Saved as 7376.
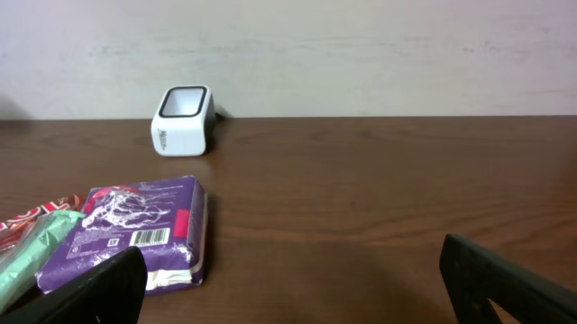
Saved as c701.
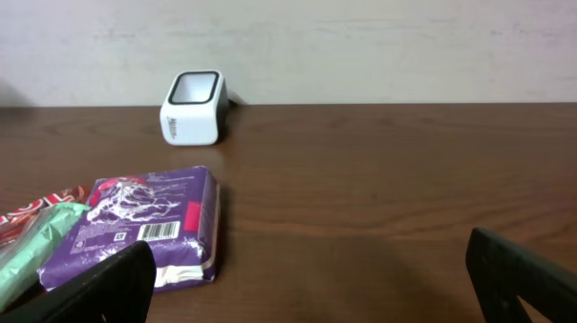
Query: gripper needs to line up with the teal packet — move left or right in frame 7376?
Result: left
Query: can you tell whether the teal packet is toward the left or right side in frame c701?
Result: left
